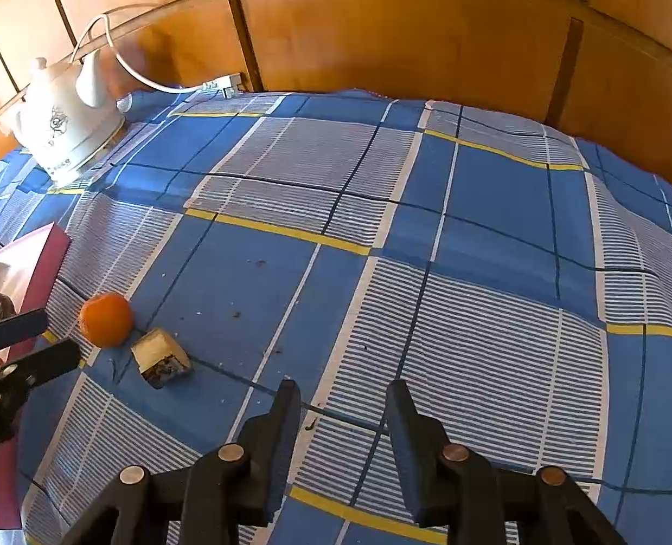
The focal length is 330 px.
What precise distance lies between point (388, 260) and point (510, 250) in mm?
90

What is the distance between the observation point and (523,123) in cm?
30.0

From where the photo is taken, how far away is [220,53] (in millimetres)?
373

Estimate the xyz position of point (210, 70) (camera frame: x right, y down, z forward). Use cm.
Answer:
(-18.2, -30.0, 40.0)

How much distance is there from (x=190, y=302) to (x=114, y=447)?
0.117 m

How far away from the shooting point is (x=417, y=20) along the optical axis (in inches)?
10.86

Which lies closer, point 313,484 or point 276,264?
point 313,484

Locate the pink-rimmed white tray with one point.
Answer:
[24,253]

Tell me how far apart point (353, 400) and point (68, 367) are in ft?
0.534

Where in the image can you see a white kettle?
(65, 128)

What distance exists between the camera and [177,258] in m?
0.243

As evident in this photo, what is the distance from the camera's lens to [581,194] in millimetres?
230

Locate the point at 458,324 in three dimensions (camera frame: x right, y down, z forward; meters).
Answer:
(0.074, 0.031, 0.189)

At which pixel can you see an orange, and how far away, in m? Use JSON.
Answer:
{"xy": [106, 319], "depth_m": 0.183}

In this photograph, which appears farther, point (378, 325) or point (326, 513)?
point (378, 325)

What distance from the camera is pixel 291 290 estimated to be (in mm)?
215

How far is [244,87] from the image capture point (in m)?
0.412

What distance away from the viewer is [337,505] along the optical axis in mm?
138

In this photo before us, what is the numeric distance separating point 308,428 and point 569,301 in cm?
18.8
